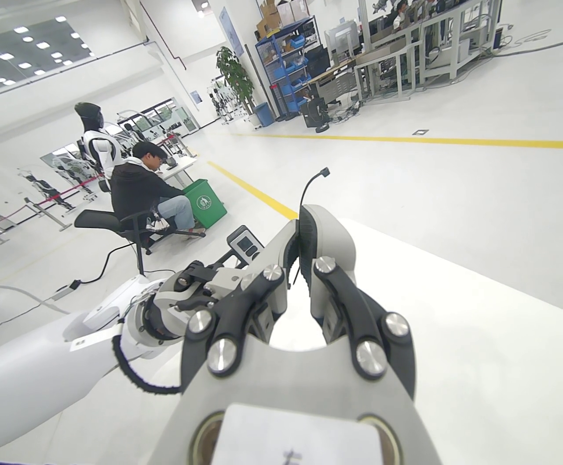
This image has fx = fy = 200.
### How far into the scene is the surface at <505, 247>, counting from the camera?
The camera is 97.9 centimetres from the surface at <505, 247>.

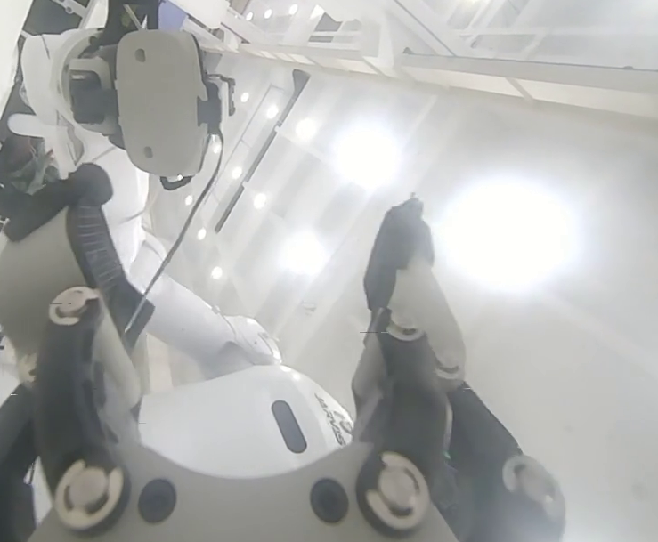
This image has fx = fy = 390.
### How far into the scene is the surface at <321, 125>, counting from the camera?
The camera is 475.7 centimetres from the surface at <321, 125>.

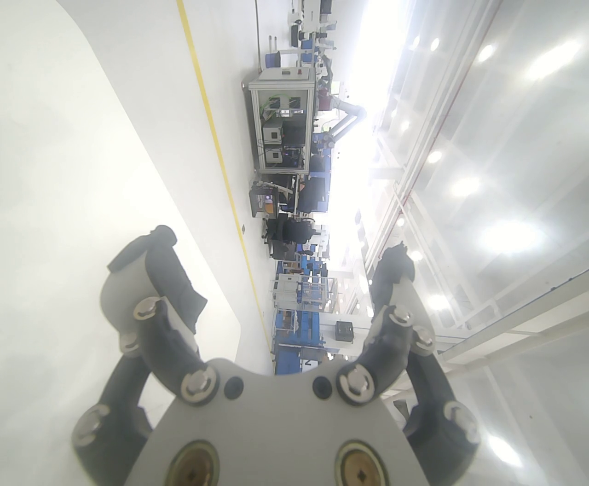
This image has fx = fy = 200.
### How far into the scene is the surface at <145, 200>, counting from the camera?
The camera is 36.8 centimetres from the surface at <145, 200>.

